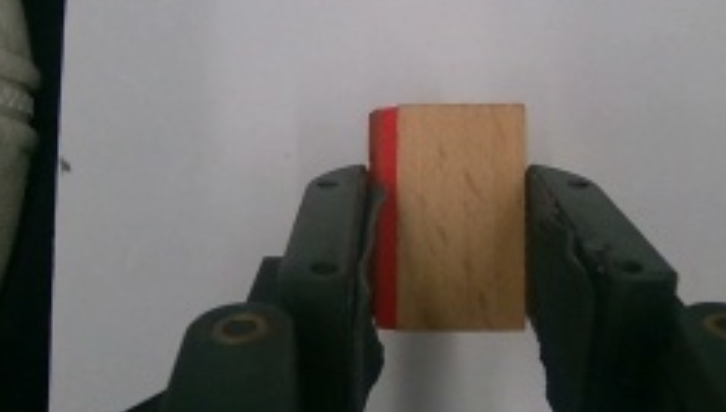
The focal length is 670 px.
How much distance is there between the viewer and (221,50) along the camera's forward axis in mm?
147

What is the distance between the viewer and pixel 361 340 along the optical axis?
0.078 m

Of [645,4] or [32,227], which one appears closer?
[645,4]

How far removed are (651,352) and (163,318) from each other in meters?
0.102

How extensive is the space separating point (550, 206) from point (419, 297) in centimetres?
2.2

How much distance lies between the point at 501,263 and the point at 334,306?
0.032 meters

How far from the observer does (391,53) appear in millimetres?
143

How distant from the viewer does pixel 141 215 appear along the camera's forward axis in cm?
14.4

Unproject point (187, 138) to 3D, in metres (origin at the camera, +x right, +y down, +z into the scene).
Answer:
(-0.038, -0.015, 0.145)

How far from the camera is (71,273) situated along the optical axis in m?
0.144

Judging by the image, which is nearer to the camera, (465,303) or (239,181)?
(465,303)

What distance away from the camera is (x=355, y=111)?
0.468 feet

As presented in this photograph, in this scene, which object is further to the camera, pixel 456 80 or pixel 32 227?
pixel 32 227

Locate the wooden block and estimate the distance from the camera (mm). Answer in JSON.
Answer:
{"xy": [449, 218], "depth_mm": 94}

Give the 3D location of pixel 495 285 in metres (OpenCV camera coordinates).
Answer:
(0.019, 0.011, 0.094)

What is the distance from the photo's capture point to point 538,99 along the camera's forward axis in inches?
5.51

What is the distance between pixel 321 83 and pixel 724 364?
0.102 metres

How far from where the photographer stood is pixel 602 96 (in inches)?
5.47
